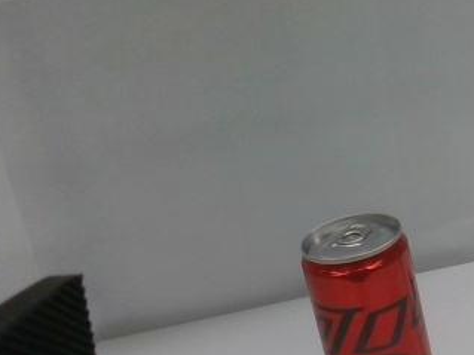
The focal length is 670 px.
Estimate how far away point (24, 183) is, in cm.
57.5
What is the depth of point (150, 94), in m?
0.560
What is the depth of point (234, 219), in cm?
59.7
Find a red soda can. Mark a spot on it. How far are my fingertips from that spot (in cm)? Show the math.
Where the fingertips would meet: at (378, 324), depth ≈ 11.9 cm
Red soda can: at (357, 260), depth ≈ 30.0 cm
Forward = object depth − fingertip depth = 30.0 − 11.9 = 18.1 cm
Right of the fingertips ≈ 0.2 cm
Down from the fingertips ≈ 2.0 cm
Straight-line distance = √(forward² + right² + down²) = √(18.1² + 0.2² + 2.0²) = 18.2 cm
